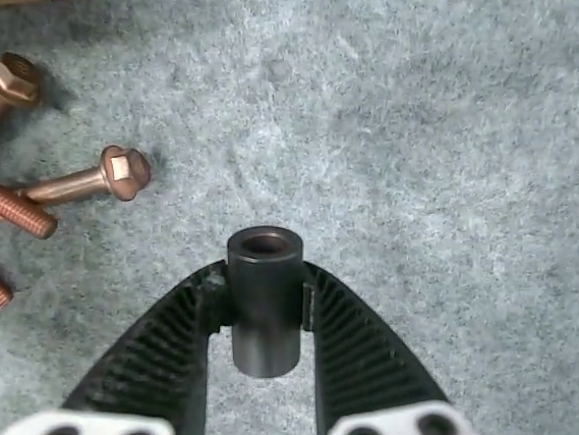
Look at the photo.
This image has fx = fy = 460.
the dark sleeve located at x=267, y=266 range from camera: 11.5 cm
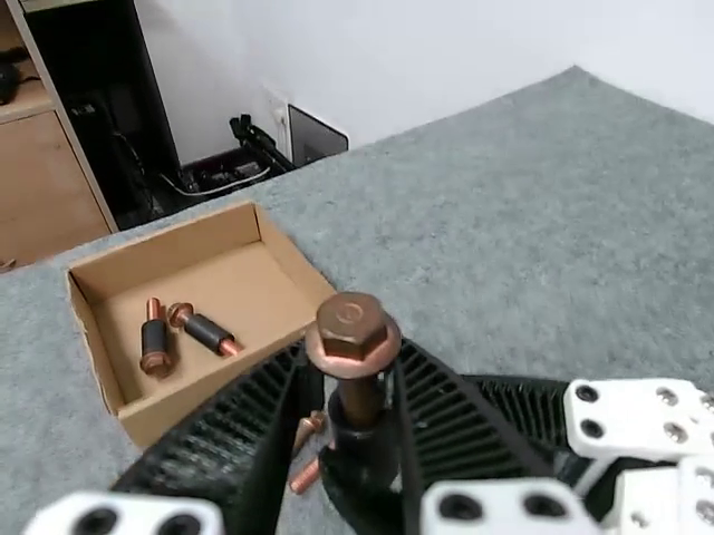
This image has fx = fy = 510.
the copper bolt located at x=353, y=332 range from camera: 11.1 cm
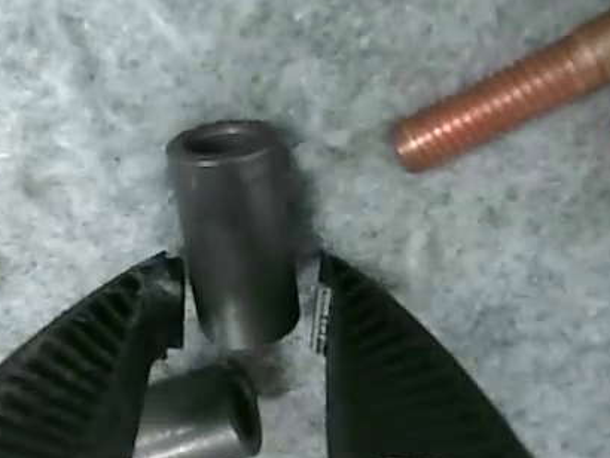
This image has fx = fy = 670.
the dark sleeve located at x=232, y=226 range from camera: 10.7 cm
